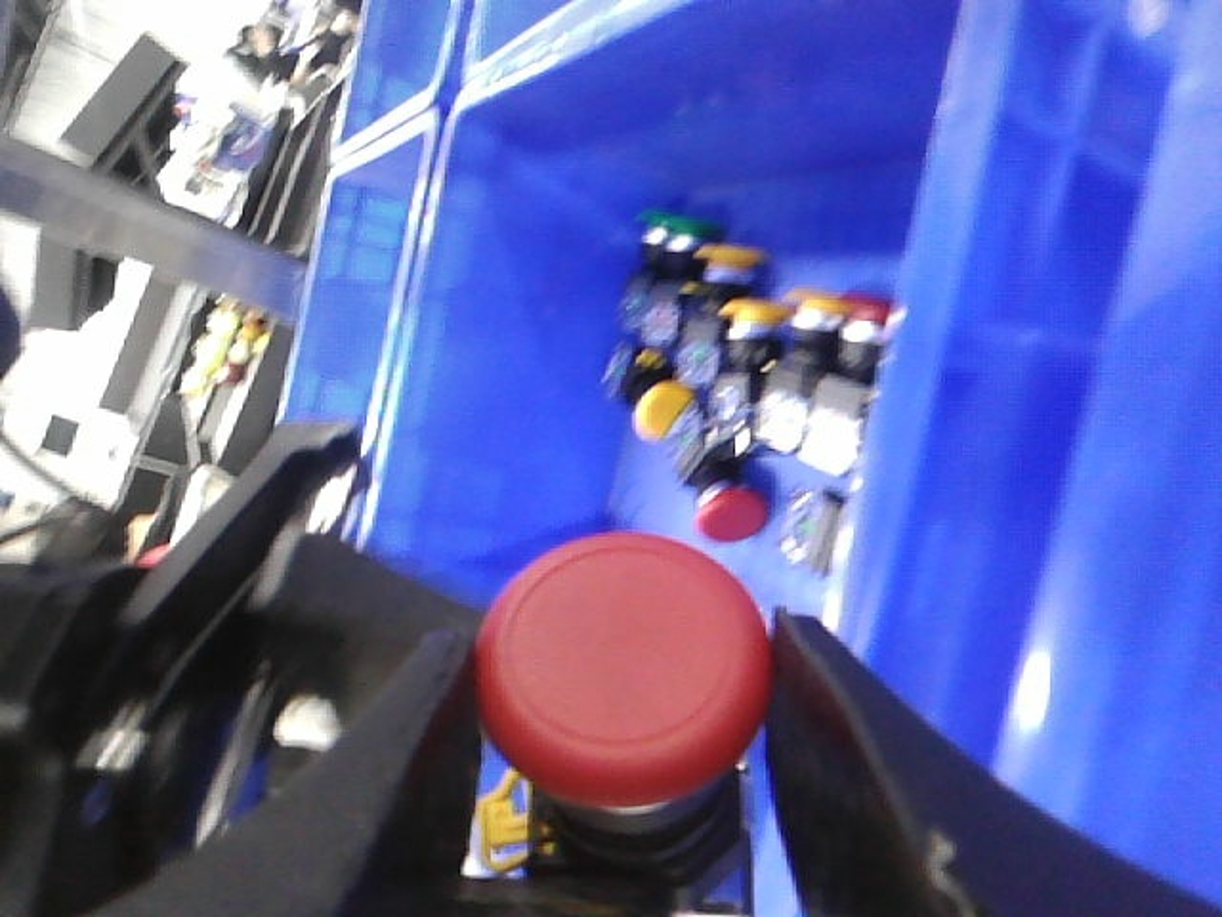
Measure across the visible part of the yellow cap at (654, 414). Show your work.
True size: about 4.0 cm
Endpoints: (638, 435), (678, 384)
Size in the image = sqrt((678 - 638)^2 + (435 - 384)^2) = 65 px
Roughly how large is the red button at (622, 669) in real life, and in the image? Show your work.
True size: about 3.4 cm
Endpoints: (478, 669), (770, 669)
Size in the image = 770 - 478 = 292 px
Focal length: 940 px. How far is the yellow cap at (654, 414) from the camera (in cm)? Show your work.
Depth = focal length * true size / size in the image = 940 * 4.0 / 65 = 57.8 cm
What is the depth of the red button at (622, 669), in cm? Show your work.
Depth = focal length * true size / size in the image = 940 * 3.4 / 292 = 10.9 cm
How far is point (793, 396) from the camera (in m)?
0.430
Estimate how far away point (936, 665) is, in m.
0.209
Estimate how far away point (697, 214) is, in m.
0.560
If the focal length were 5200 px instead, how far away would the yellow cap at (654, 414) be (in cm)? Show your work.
Depth = focal length * true size / size in the image = 5200 * 4.0 / 65 = 320.0 cm
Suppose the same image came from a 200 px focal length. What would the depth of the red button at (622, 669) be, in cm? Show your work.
Depth = focal length * true size / size in the image = 200 * 3.4 / 292 = 2.3 cm
